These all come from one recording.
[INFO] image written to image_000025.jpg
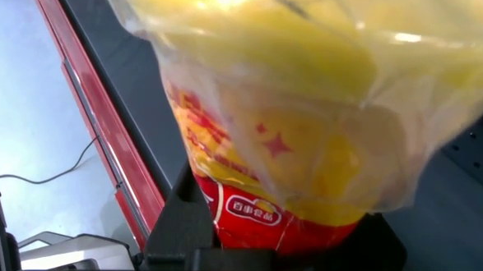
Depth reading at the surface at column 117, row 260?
About 95.3 cm.

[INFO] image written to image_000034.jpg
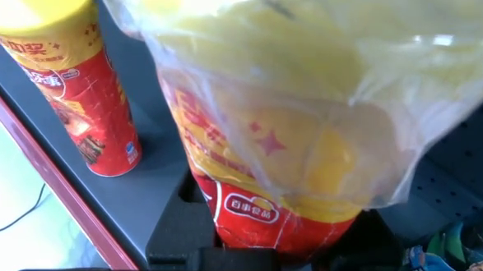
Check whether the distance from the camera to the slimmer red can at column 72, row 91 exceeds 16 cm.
Yes.

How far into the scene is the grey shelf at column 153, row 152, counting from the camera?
About 36.5 cm.

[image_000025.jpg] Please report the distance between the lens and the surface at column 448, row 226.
About 28.8 cm.

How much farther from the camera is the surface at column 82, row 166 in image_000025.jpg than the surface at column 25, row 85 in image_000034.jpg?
96.5 cm.

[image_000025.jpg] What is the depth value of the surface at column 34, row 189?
About 131.1 cm.

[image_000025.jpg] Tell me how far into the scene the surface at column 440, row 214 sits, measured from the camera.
About 29.3 cm.

